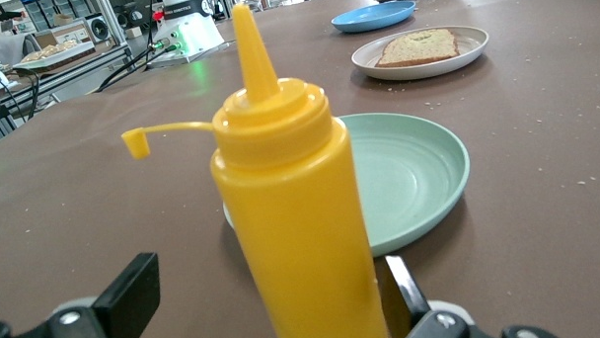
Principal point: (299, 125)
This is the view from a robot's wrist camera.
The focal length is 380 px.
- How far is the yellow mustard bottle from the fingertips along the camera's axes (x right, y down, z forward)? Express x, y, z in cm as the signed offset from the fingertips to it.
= (0.6, -4.8, -5.5)
